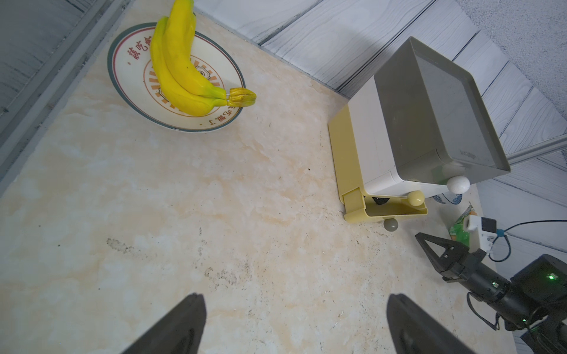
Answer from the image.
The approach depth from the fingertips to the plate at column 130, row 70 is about 28.4 cm.
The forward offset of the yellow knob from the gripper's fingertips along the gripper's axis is 23.9 cm.
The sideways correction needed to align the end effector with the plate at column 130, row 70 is 24.3 cm left.
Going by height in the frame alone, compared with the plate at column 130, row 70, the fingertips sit lower.
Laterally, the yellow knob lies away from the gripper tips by 22.3 cm right.
